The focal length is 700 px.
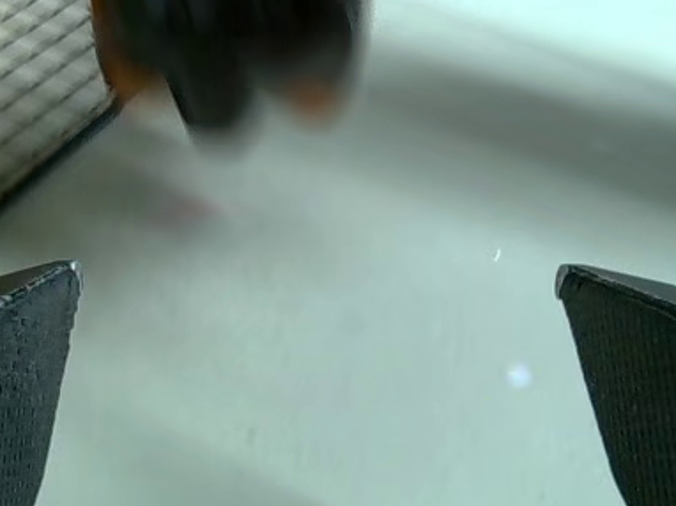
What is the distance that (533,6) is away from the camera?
273 mm

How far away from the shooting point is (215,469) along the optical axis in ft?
0.458

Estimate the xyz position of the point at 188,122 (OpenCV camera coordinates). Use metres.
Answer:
(-0.032, -0.028, 0.146)

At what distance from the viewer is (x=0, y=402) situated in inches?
2.79

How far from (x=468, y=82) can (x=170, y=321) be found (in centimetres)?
13.3

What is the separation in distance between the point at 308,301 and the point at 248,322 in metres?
0.016

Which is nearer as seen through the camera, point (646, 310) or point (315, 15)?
point (646, 310)

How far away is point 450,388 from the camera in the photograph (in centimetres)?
15.9

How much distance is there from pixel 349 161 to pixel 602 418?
0.119m

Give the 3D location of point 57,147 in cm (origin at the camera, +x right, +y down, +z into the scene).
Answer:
(-8.0, -3.0, 19.1)

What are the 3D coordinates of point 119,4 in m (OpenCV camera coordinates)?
(-0.041, -0.046, 0.125)

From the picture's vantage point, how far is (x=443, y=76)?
235 mm

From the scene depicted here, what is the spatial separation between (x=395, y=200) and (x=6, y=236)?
0.338 feet

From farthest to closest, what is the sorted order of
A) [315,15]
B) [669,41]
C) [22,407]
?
[669,41] > [315,15] > [22,407]

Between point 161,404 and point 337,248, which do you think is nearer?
point 161,404

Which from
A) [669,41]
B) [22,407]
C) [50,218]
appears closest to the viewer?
[22,407]

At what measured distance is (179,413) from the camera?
5.74 inches

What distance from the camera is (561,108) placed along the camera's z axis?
23.3 cm

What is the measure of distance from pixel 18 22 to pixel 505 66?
168mm

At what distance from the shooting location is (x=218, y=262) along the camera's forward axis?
173 millimetres

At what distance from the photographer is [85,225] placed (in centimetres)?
17.4
